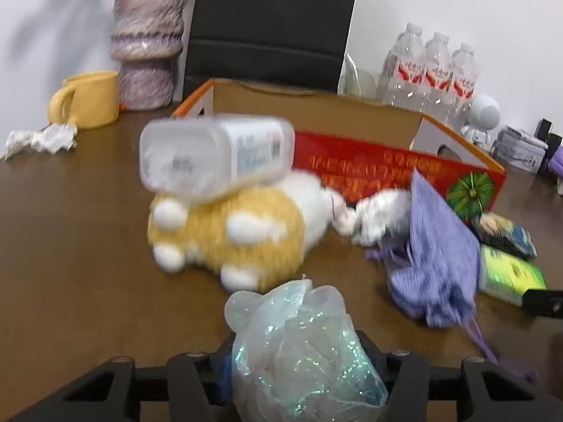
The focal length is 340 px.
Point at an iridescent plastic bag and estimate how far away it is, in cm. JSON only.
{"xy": [302, 370], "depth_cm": 10.7}
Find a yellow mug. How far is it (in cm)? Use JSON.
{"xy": [86, 101], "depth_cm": 39.6}
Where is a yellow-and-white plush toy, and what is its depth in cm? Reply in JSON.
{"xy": [254, 235], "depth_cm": 18.1}
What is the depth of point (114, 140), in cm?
39.1
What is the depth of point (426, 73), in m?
0.568
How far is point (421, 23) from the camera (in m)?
0.550
